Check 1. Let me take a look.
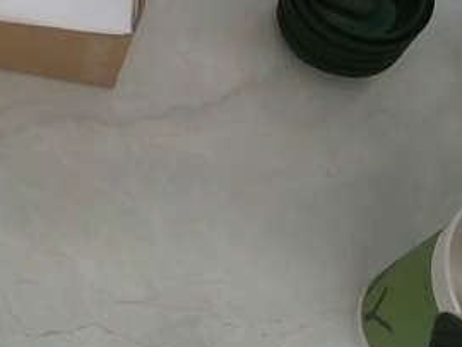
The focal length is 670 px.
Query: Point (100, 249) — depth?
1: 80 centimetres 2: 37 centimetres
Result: 2
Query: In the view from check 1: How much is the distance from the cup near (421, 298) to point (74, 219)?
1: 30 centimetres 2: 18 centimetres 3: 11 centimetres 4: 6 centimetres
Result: 2
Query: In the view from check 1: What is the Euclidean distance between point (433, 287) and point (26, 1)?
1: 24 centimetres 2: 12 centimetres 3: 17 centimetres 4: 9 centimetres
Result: 1
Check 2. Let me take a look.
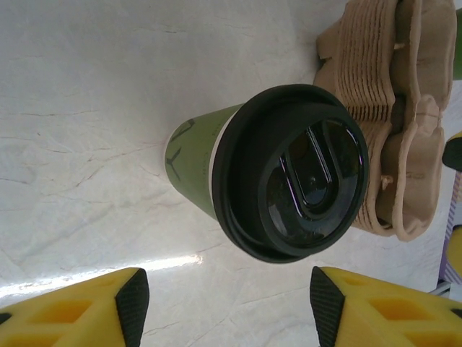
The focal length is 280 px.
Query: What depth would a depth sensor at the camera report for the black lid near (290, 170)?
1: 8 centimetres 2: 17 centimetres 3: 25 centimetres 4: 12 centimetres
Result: 4
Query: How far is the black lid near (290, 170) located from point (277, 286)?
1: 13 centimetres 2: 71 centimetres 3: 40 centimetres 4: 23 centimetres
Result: 4
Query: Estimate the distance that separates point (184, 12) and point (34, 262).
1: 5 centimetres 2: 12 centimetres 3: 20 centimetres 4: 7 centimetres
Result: 3
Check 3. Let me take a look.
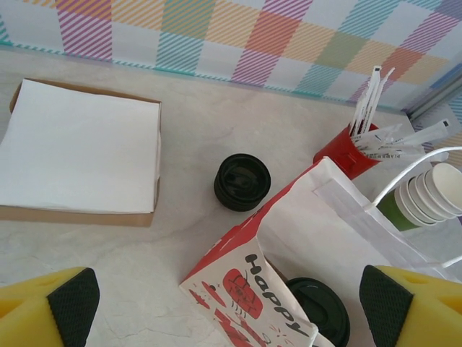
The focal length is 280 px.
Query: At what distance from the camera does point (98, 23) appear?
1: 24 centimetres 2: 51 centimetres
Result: 2
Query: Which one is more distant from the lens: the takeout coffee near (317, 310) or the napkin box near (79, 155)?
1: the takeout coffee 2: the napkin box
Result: 2
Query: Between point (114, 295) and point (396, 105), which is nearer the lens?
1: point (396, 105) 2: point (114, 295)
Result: 2
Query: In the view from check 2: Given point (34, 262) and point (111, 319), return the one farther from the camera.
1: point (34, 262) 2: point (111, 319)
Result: 1
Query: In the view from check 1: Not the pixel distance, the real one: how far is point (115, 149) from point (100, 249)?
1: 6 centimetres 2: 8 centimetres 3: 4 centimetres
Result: 1
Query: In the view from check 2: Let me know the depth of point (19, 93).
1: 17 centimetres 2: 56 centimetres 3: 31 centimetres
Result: 1
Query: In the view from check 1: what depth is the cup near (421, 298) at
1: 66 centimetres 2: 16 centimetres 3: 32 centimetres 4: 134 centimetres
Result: 3
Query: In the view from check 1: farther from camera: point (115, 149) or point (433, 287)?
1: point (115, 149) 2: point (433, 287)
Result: 1
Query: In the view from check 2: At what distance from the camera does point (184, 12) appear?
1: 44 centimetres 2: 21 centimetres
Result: 2
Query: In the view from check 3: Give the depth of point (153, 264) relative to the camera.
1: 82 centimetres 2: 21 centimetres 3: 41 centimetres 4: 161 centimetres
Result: 3
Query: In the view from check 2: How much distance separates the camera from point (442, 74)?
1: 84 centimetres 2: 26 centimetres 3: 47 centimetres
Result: 2
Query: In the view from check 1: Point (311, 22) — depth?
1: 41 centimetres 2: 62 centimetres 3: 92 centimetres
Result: 1
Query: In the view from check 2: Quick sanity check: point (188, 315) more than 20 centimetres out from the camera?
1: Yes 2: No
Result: 1
